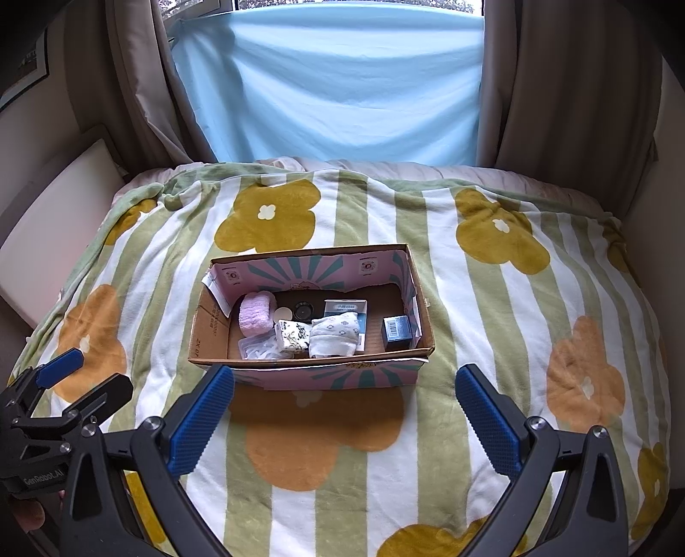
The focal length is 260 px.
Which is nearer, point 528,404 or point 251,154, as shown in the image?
point 528,404

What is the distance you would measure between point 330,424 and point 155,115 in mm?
1010

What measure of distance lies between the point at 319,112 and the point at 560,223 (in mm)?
836

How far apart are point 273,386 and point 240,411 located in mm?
72

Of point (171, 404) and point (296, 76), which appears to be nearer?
point (171, 404)

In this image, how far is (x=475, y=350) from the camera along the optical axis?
0.37 meters

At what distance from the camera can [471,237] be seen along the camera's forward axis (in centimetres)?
50.9

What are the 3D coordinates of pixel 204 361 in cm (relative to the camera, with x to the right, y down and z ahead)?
(-17.5, 8.8, 29.3)

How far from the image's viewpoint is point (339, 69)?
2.065 ft

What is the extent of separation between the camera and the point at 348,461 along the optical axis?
0.996ft

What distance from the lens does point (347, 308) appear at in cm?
39.6

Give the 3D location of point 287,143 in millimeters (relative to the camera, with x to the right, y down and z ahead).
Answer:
(-210, -555, 863)

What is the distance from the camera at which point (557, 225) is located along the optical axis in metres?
0.52

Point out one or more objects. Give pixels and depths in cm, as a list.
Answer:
- box (334, 377): 32.8 cm
- blue sheet (343, 86): 67.9 cm

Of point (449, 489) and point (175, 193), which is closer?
point (449, 489)

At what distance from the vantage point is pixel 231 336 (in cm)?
41.2

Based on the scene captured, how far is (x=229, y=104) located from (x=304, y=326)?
35.38 inches

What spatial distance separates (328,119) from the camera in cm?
78.2
